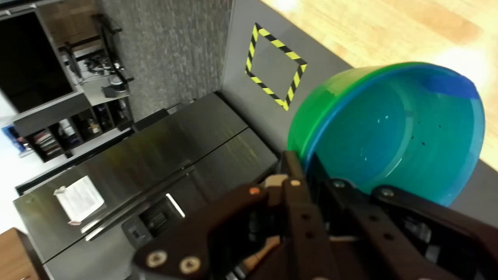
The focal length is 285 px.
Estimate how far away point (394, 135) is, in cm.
21.7
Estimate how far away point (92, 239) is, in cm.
176.4
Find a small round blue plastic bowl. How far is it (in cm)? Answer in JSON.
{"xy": [387, 132], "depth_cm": 21.7}
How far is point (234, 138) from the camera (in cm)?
244.2
